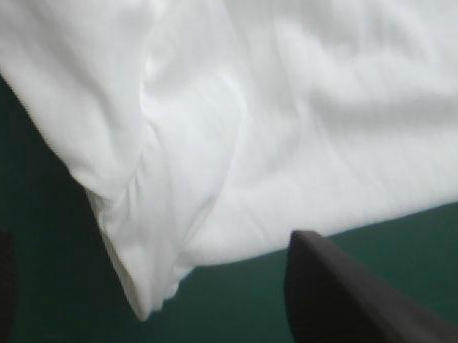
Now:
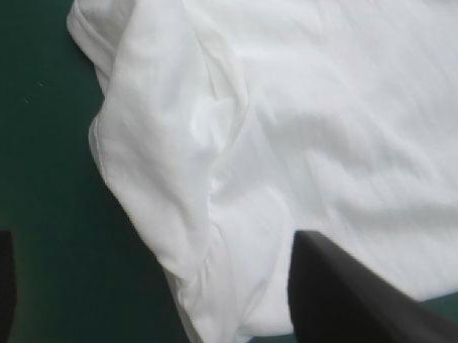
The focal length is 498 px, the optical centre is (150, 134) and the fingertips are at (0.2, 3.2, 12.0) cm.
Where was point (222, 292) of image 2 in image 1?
[158, 213]
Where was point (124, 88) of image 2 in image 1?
out of view
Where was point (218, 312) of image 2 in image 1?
[151, 239]
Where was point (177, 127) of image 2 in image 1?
out of view
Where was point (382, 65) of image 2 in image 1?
out of view
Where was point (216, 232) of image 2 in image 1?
[151, 134]
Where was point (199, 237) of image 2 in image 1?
[127, 140]
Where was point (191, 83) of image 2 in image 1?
out of view
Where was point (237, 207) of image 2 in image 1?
[180, 99]
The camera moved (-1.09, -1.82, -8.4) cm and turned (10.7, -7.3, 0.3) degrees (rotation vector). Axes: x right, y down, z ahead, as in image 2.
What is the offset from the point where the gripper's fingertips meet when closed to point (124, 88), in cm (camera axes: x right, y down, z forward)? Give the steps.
Match in image 1: out of view, so can't triangulate
Depth ≈ 26.0 cm
Right of the camera = (x - centre x) * depth / focal length = (124 - 150) * 26.0 / 498 = -1.4 cm
Down from the camera = (y - centre y) * depth / focal length = (88 - 134) * 26.0 / 498 = -2.4 cm
Offset = (right, down, depth) - fingertips = (-1.4, -2.4, 26.0) - (0.2, 3.2, 12.0) = (-1.6, -5.6, 14.0) cm
Is that point where the fingertips would close? no
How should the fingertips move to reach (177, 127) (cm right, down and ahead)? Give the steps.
Match in image 1: out of view, so can't triangulate
Depth ≈ 25.7 cm
Right of the camera = (x - centre x) * depth / focal length = (177 - 150) * 25.7 / 498 = 1.4 cm
Down from the camera = (y - centre y) * depth / focal length = (127 - 134) * 25.7 / 498 = -0.4 cm
Offset = (right, down, depth) - fingertips = (1.4, -0.4, 25.7) - (0.2, 3.2, 12.0) = (1.2, -3.6, 13.7) cm
Is that point where the fingertips would close? no
